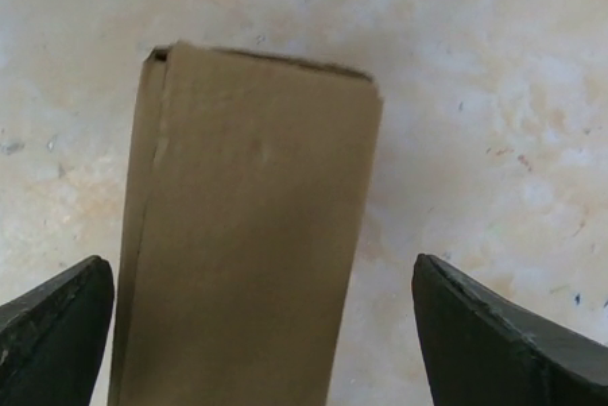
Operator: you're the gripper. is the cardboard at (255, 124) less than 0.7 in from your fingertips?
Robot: no
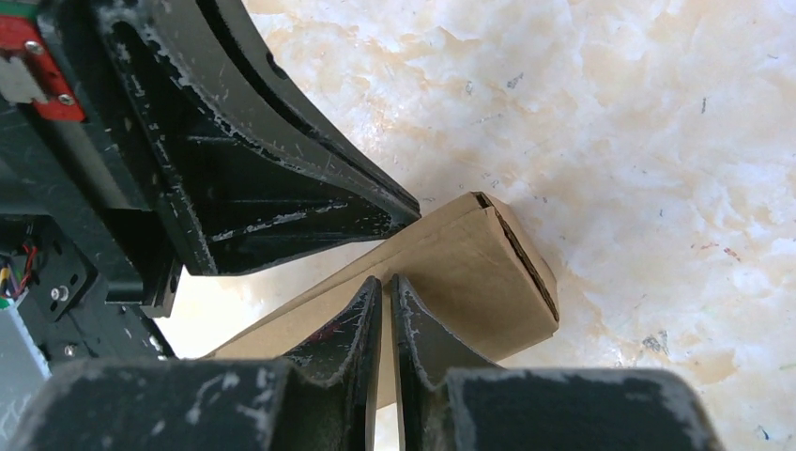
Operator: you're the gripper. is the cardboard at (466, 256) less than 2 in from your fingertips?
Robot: yes
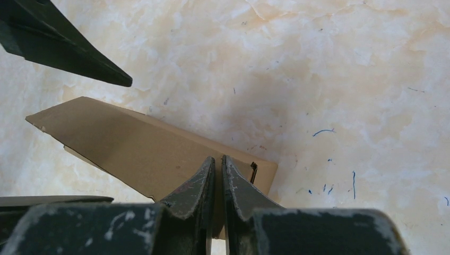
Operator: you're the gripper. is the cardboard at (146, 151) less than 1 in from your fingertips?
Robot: no
